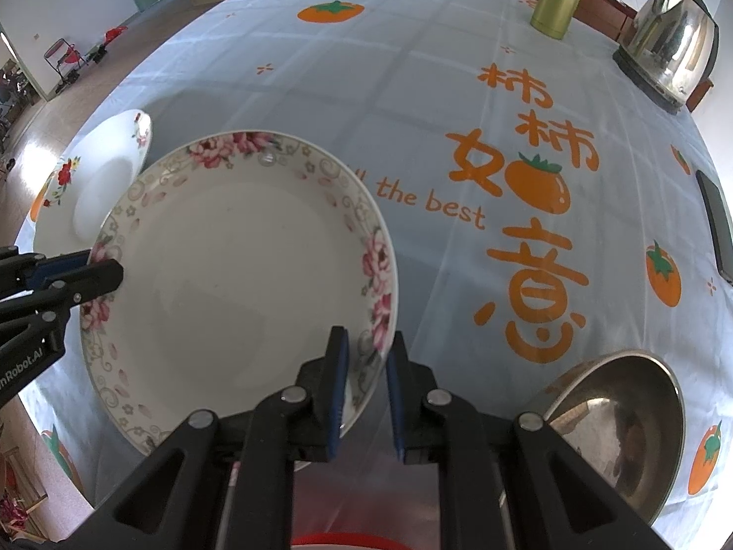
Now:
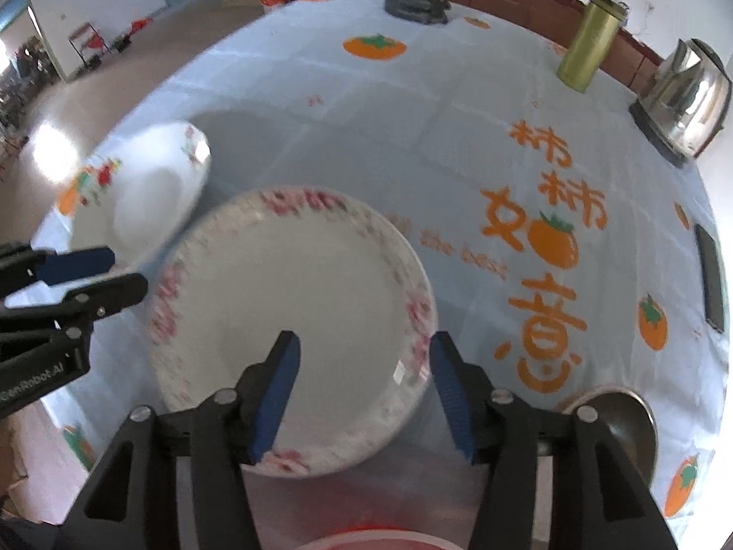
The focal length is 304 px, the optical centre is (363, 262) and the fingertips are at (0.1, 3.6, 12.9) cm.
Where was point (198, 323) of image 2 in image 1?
[130, 304]
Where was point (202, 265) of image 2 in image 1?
[132, 237]
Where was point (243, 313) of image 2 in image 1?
[178, 287]
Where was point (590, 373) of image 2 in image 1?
[597, 336]
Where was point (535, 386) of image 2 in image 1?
[530, 355]
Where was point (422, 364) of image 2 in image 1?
[380, 335]
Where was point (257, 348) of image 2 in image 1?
[196, 326]
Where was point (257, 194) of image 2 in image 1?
[184, 150]
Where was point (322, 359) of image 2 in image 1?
[270, 332]
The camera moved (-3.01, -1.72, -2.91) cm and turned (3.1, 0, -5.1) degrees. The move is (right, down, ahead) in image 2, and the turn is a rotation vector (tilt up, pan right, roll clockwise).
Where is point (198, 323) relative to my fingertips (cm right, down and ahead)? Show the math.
In image 1: (130, 304)
Lens distortion: too large to triangulate
Depth by eye ≈ 17.2 cm
Right of the camera ≈ -10.6 cm
Down from the camera ≈ 3.9 cm
From the fingertips = (right, down, depth) - fingertips = (-10.6, 3.9, 17.2) - (0.1, 3.6, 12.9) = (-10.7, 0.3, 4.3) cm
Between the fingers? no
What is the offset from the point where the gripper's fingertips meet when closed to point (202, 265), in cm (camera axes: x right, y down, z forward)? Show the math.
In image 1: (132, 237)
Lens distortion: too large to triangulate
Depth by eye ≈ 18.1 cm
Right of the camera ≈ -10.7 cm
Down from the camera ≈ 0.2 cm
From the fingertips = (right, down, depth) - fingertips = (-10.7, 0.2, 18.1) - (0.1, 3.6, 12.9) = (-10.8, -3.4, 5.2) cm
Between the fingers? no
